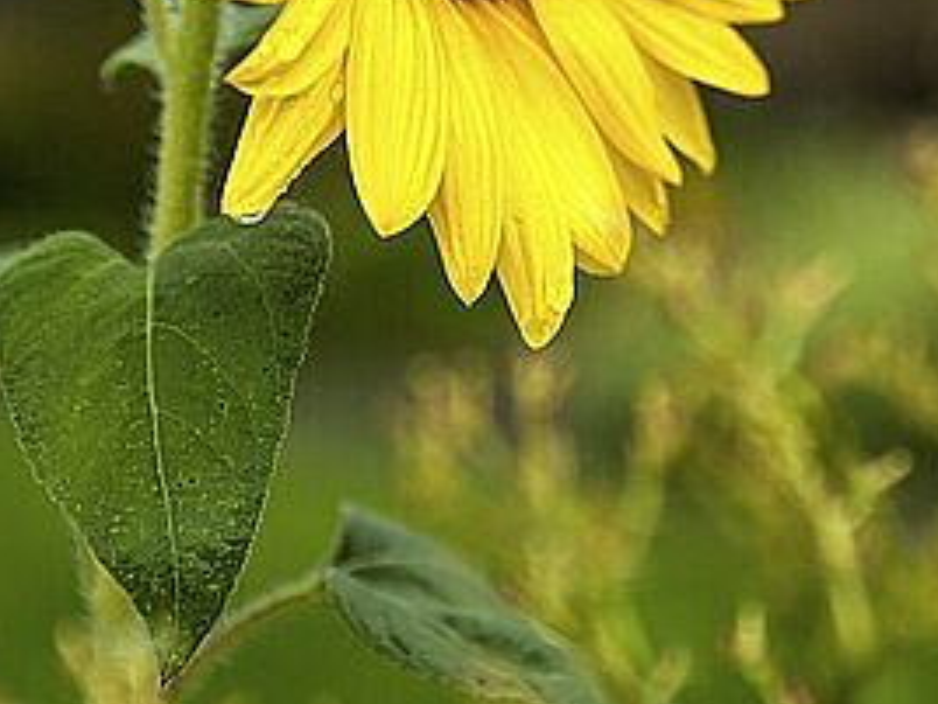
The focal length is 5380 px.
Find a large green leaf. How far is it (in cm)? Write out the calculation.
Position in the image: (162, 397)
Opposite edges: (166, 677), (180, 239)
Apparent size = sqrt((180 - 166)^2 + (677 - 239)^2) = 438 px
Real size ≈ 6.3 cm
Distance = focal length * real size / apparent size = 5380 * 6.3 / 438 = 77.4 cm
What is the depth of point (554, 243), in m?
0.771
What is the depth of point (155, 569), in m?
0.750
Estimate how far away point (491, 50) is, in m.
0.790
